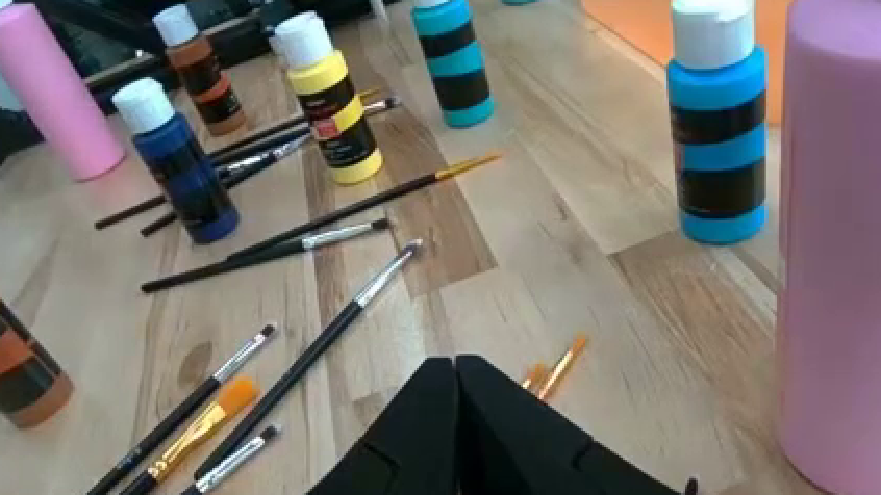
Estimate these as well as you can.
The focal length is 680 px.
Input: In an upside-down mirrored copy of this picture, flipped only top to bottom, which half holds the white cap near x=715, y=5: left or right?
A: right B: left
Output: A
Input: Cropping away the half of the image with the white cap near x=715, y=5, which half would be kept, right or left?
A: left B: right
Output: A
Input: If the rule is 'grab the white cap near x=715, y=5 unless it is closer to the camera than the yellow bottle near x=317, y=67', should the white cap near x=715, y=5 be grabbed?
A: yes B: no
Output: B
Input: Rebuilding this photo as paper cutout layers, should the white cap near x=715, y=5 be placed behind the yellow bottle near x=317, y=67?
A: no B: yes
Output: A
